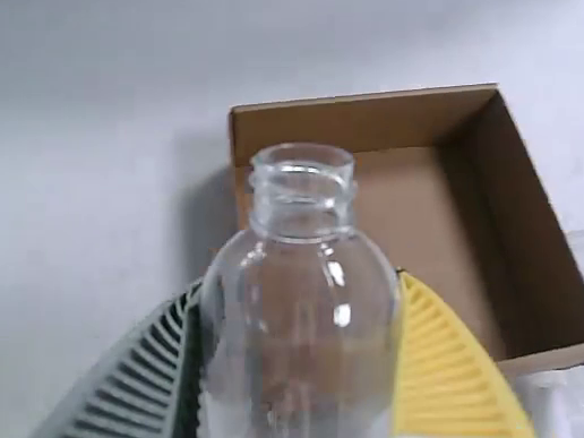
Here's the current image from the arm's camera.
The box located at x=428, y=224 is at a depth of 30.4 cm.
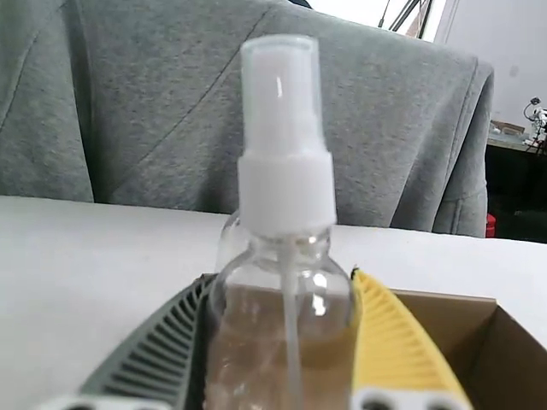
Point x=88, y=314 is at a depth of 21.2 cm.
